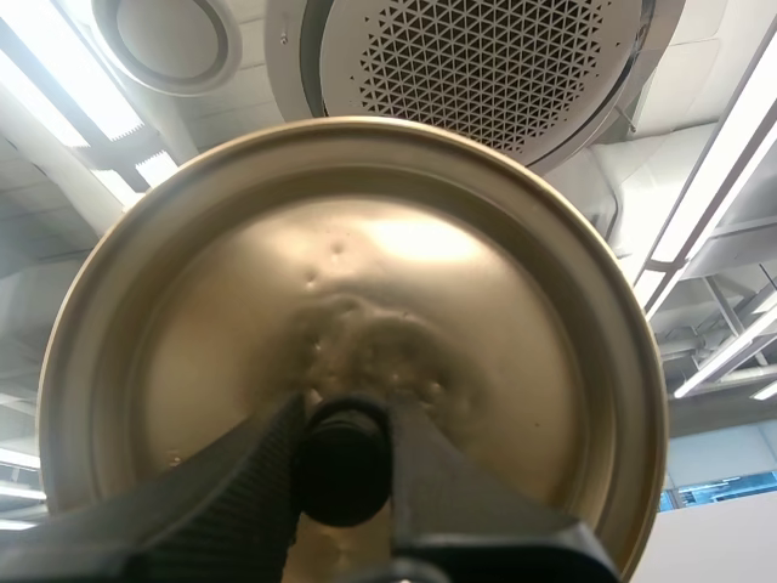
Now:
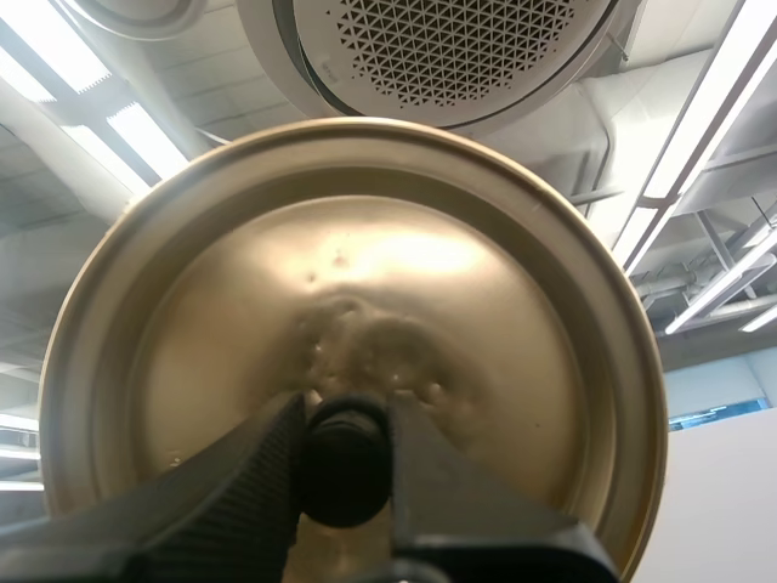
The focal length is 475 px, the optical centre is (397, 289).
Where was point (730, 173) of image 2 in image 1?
[737, 240]
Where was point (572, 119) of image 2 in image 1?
[582, 183]
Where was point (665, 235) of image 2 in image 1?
[674, 297]
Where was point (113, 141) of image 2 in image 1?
[139, 185]
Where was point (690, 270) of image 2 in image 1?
[698, 333]
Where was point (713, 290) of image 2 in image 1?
[723, 355]
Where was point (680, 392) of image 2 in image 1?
[690, 458]
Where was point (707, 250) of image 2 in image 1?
[715, 315]
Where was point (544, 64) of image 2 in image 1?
[556, 132]
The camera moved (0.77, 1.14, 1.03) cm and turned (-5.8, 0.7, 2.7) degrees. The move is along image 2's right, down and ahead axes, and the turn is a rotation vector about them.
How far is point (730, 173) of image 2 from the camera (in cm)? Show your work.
Same point in image 1: (737, 240)
Lens distortion: small
Without the rotation = (737, 240) rotated by (5.8, -0.7, -2.7) degrees = (730, 175)
Disparity in y = 175 − 173 = 2 px, too small to triangulate
Depth by eye ≈ 195.9 cm
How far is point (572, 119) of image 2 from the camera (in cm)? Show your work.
Same point in image 1: (582, 183)
Lens distortion: small
Without the rotation = (582, 183) rotated by (5.8, -0.7, -2.7) degrees = (574, 123)
Disparity in y = 123 − 119 = 4 px, too small to triangulate
Depth by eye ≈ 165.1 cm
